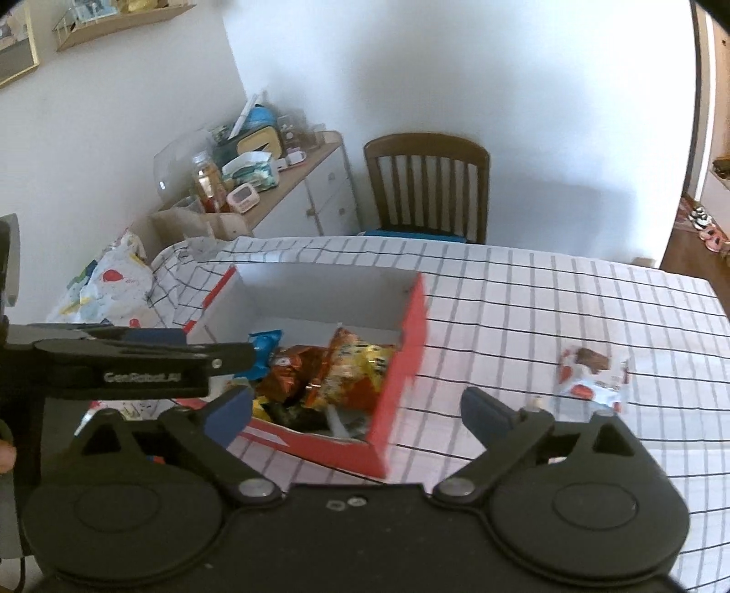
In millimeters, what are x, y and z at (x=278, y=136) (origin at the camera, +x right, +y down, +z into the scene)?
(-263, -573, 985)

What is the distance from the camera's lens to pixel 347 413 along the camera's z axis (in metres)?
0.337

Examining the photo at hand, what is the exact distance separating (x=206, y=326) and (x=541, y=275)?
1.626 feet

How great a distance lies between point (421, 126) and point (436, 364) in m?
0.894

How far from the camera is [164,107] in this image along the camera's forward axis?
2.442 ft

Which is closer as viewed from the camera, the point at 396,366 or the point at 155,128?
the point at 396,366

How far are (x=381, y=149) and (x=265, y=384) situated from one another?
939mm

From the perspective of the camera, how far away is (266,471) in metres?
0.342

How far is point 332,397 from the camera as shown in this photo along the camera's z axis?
1.045 ft

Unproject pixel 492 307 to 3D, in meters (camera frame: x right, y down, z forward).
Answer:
(0.186, -0.006, 0.450)

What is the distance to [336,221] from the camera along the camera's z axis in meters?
1.117

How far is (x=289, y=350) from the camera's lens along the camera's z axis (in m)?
0.397

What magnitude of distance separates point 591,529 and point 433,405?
0.340m

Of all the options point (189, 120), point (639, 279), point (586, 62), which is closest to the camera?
point (639, 279)

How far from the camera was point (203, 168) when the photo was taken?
0.698 m

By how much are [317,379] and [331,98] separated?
3.405 ft

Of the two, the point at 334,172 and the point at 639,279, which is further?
the point at 334,172

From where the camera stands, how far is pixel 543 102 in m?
0.771

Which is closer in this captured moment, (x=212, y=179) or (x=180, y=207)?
(x=180, y=207)

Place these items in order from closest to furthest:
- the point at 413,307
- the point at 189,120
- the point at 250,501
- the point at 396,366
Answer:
the point at 250,501
the point at 396,366
the point at 413,307
the point at 189,120

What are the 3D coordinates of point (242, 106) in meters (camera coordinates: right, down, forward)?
(-0.434, -0.764, 1.045)

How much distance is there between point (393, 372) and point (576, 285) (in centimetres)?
35.4

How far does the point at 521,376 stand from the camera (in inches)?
14.39
